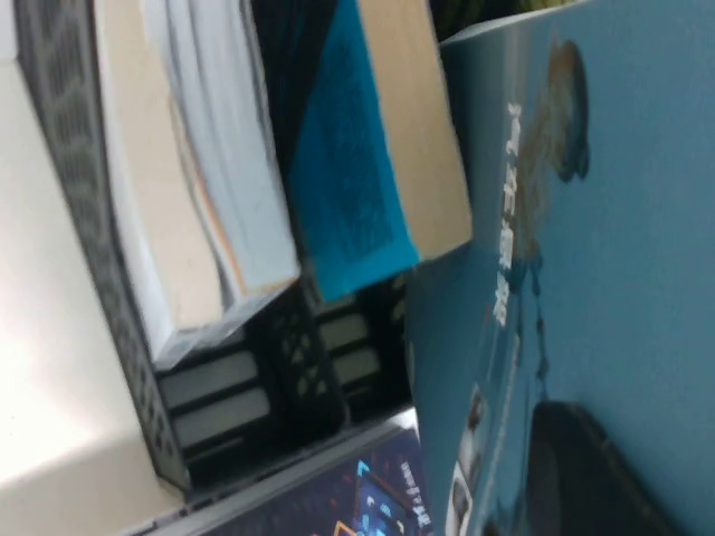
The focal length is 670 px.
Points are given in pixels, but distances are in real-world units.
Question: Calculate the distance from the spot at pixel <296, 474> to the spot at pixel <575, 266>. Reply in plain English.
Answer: About 280 mm apart.

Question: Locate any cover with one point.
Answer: <603, 223>

